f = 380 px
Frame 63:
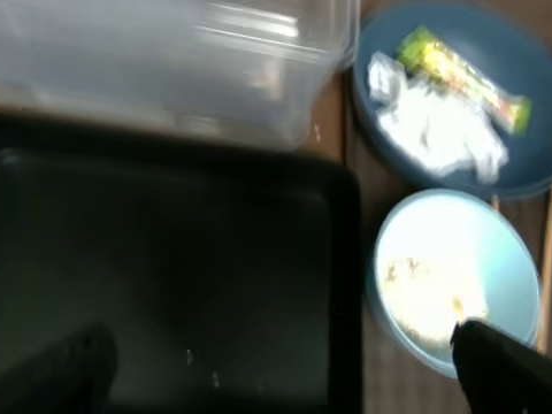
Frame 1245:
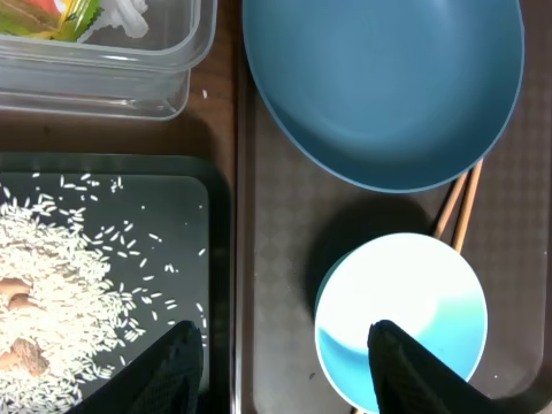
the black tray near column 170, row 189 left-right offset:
left 73 mm
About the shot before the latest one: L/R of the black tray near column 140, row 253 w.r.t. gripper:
left
